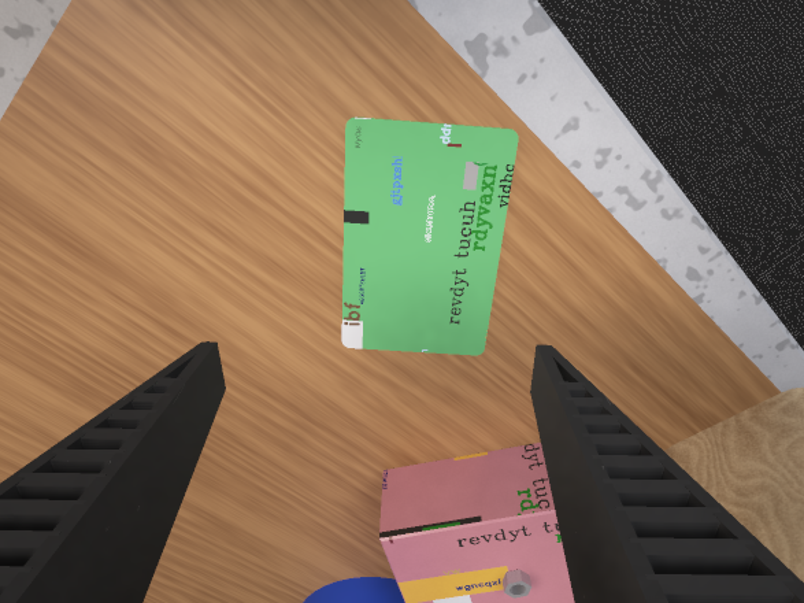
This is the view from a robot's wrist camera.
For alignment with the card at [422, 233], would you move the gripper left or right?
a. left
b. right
b.
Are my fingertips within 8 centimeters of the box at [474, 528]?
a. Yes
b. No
b.
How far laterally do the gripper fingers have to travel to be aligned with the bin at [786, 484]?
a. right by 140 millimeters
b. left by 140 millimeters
a.
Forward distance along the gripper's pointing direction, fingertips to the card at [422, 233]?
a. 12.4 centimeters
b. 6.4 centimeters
b.
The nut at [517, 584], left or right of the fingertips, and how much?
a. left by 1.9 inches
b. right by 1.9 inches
b.
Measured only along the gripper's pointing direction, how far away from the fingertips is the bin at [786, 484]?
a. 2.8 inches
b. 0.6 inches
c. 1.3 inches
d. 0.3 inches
c.
